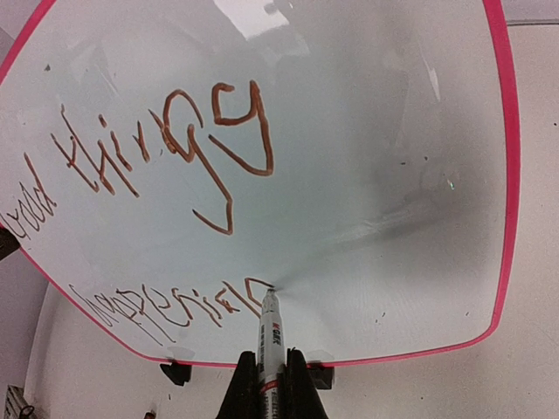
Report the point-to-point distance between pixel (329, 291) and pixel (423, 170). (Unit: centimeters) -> Around 8.3 centimeters.
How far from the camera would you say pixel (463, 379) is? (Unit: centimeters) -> Around 17.1 centimeters.
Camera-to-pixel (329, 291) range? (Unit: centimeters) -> Around 15.6 centimeters.
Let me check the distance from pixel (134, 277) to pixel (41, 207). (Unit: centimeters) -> Around 8.1 centimeters.
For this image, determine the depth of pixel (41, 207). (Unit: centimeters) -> Around 16.1 centimeters.
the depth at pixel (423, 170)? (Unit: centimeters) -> Around 10.3 centimeters.
